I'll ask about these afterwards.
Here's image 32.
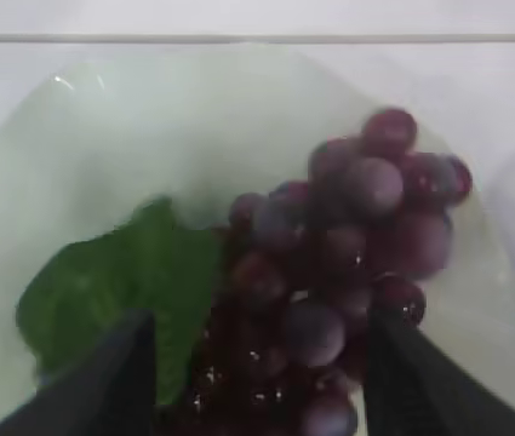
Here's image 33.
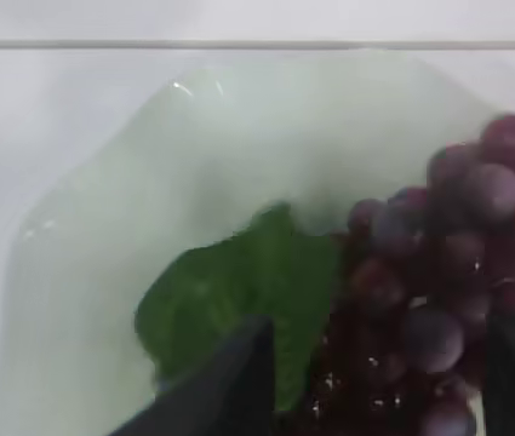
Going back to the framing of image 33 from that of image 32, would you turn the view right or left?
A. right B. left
B
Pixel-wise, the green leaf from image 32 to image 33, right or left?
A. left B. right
B
